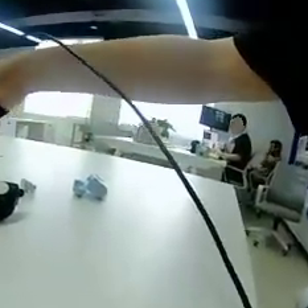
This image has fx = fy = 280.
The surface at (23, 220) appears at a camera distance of 0.27 m.
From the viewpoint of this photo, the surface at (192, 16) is 3.69 m away.
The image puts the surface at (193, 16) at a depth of 3.73 m.
